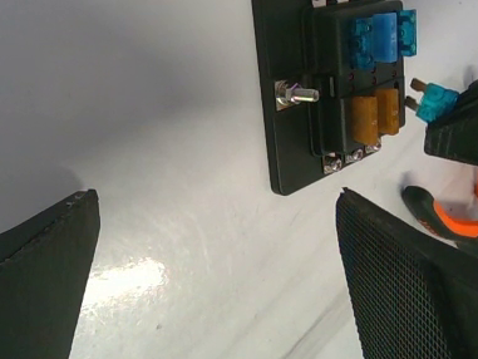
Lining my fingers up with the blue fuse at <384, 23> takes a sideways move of 7.1cm to the right.
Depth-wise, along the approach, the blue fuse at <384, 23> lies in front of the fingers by 7.2cm.
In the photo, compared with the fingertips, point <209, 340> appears lower.
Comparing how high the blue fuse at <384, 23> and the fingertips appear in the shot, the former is higher.
